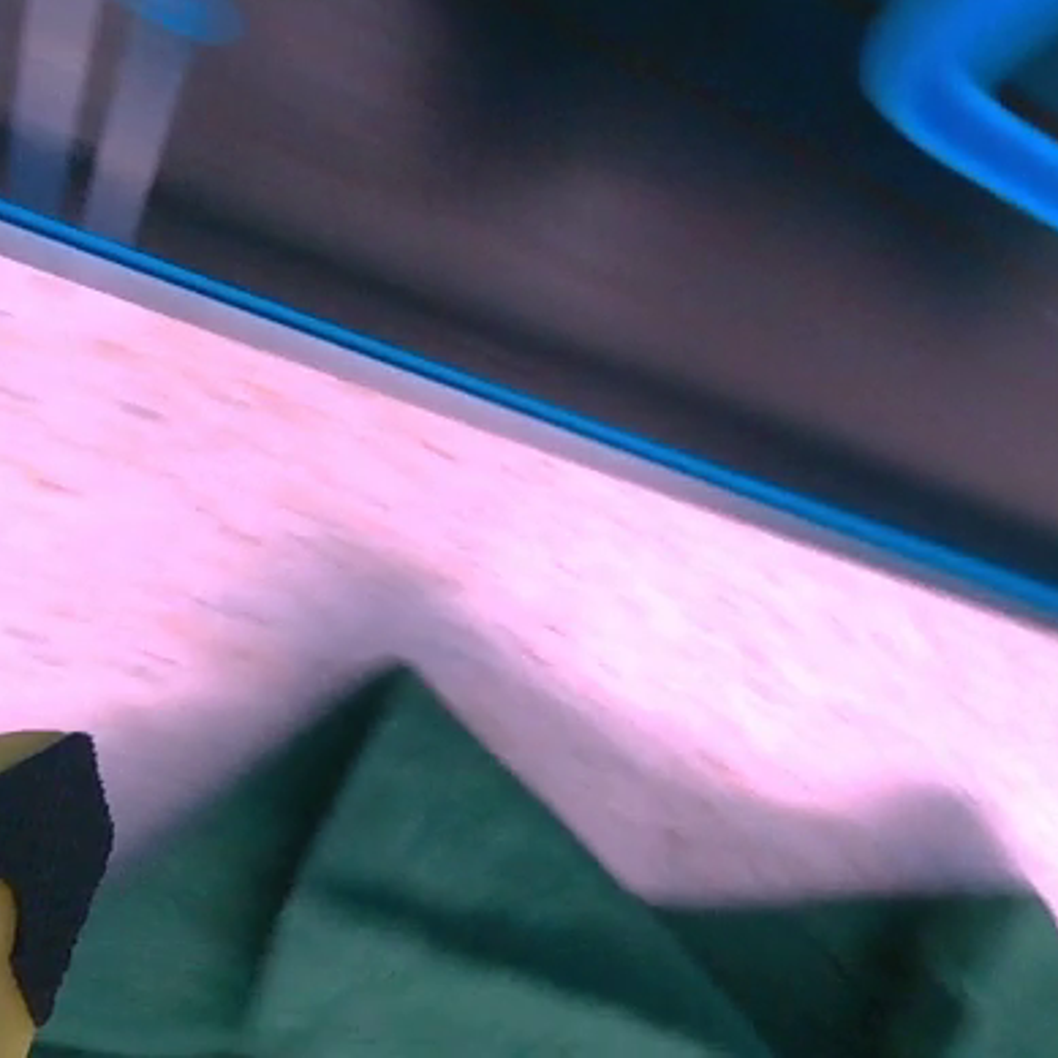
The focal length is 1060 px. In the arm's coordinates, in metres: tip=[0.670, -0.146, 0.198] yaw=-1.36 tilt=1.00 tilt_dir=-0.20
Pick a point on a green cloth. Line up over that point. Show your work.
Green cloth: pixel (384, 901)
Spot straight below the gripper: (188, 828)
Error right in the image ≈ 0.036 m
Error up in the image ≈ -0.013 m
Image right, in the arm's axes = (cos(yaw), sin(yaw)) = (cos(-1.36), sin(-1.36)) = (0.209, -0.978)
Image up, in the arm's axes = (-sin(yaw), cos(yaw)) = (0.978, 0.209)
Move = error right × image right + error up × image up = 0.036 × (0.209, -0.978) + (-0.013) × (0.978, 0.209) = (-0.005, -0.038) m
New position = tip + move = (0.670, -0.146) + (-0.005, -0.038) = (0.665, -0.184) m
Distance to move = √((-0.005)² + (-0.038)²) = 0.038 m
Already lined up (within 0.02 m)? 0.038 ≥ 0.02, so no
